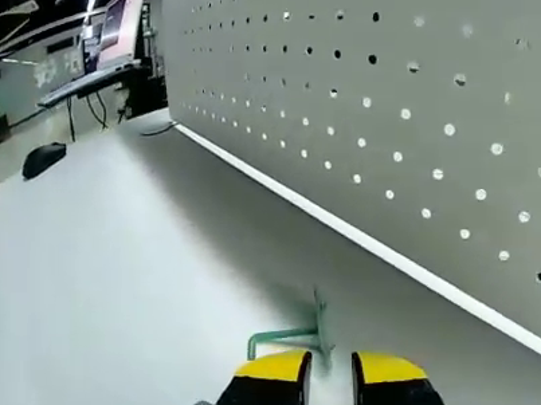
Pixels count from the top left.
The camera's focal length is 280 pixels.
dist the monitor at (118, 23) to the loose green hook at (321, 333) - 89.5 centimetres
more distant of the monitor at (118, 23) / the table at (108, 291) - The monitor
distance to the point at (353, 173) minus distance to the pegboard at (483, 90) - 8.6 centimetres
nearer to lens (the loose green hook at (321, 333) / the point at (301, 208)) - The loose green hook at (321, 333)
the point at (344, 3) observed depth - 13.2 centimetres
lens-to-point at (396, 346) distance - 12.6 centimetres
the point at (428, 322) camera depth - 13.5 centimetres
